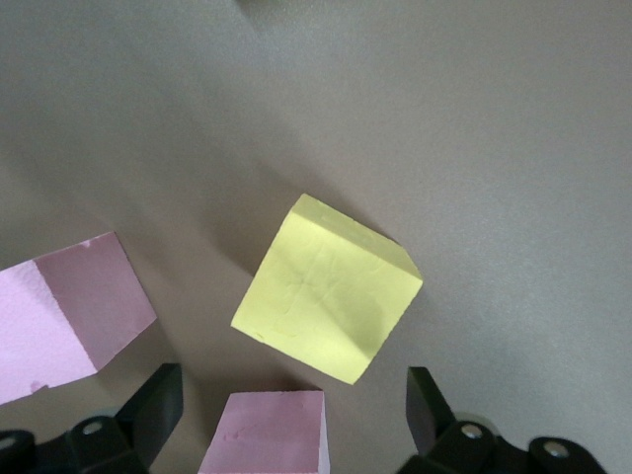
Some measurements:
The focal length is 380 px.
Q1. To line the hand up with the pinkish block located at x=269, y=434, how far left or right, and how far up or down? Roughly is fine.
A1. 1 inch left, 2 inches down

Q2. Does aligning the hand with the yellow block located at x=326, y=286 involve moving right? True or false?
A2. True

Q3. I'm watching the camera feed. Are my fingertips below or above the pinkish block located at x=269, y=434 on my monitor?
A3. Above

